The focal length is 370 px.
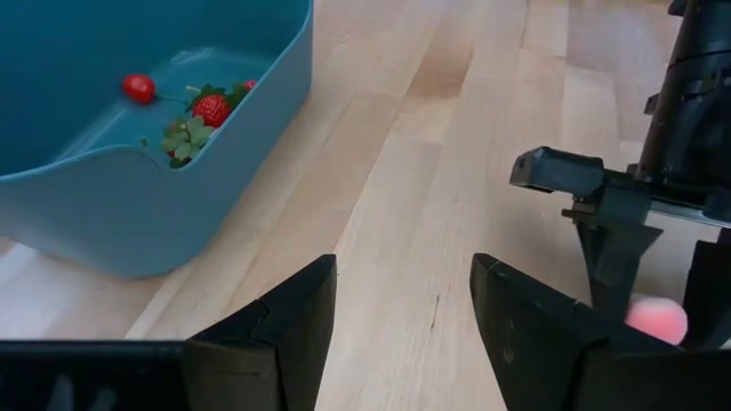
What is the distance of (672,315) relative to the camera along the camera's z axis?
0.623ft

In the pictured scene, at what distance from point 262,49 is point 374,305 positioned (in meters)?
0.278

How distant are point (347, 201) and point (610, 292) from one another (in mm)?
171

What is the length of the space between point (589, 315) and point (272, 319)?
0.059m

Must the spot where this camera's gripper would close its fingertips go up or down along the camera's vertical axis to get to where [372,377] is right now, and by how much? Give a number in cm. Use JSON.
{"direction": "down", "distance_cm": 7.3}

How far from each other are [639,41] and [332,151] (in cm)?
36.8

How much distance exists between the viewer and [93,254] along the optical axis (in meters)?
0.195

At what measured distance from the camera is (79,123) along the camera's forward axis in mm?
299

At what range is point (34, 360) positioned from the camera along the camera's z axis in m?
0.035

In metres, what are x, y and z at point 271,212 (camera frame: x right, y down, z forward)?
(-0.070, 0.003, 0.267)

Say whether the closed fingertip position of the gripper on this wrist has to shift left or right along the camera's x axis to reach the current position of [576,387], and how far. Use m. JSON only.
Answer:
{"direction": "right", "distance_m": 0.022}

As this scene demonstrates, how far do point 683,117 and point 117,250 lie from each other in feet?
0.961

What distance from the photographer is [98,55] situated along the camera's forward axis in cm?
30.5

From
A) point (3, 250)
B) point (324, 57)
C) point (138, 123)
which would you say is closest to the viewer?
point (3, 250)

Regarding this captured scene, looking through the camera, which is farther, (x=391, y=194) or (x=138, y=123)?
(x=138, y=123)

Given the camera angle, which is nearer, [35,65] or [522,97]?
[35,65]

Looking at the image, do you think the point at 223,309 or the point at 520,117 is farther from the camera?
the point at 520,117

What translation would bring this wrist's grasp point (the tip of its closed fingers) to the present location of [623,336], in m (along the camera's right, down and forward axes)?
(0.032, 0.002, -0.049)

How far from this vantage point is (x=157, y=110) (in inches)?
12.97

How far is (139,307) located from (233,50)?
10.46 inches

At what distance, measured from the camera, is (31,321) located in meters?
0.220

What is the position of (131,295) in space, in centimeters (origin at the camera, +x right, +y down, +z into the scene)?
(-14.8, 5.4, 23.0)

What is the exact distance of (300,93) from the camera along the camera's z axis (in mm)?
313

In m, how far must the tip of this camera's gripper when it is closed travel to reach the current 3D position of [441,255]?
0.143

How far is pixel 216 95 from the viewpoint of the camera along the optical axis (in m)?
0.294

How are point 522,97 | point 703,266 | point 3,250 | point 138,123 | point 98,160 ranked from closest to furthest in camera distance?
1. point 98,160
2. point 703,266
3. point 3,250
4. point 138,123
5. point 522,97

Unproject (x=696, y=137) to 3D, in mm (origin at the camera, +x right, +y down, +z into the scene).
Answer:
(153, -34, 171)
